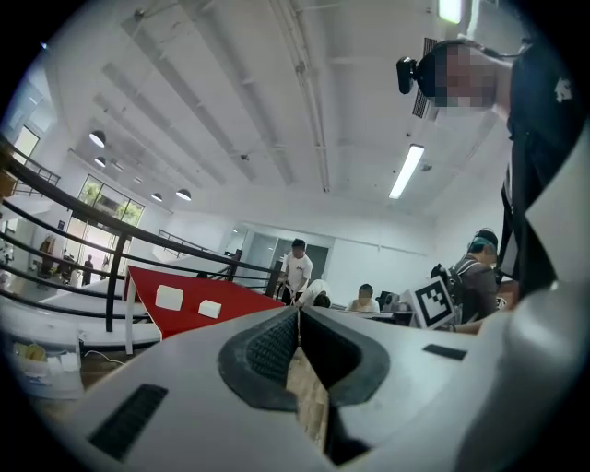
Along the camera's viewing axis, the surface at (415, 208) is two hundred ninety-six centimetres out.
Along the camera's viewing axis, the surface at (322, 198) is three hundred eighty-two centimetres out.
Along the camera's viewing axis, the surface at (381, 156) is two hundred twenty-three centimetres out.
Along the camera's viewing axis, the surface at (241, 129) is two hundred seventy-three centimetres out.
